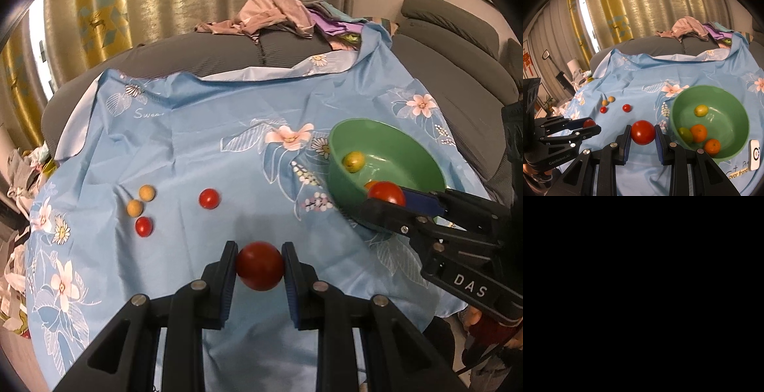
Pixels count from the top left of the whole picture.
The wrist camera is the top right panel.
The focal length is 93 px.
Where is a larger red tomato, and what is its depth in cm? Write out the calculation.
Pixel: (643, 132)
Opposite edges: (630, 132), (655, 132)
Apparent span = 655 − 630 = 25 px
Actual span ≈ 2.9 cm
Depth = focal length × actual span ÷ apparent span = 93 × 2.9 ÷ 25 = 10.8 cm
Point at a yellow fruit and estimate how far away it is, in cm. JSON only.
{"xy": [700, 110], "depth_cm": 22.3}
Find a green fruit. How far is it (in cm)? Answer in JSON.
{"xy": [685, 134], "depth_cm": 17.2}
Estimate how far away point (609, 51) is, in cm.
60.0
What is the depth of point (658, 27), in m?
0.74
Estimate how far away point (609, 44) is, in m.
0.91
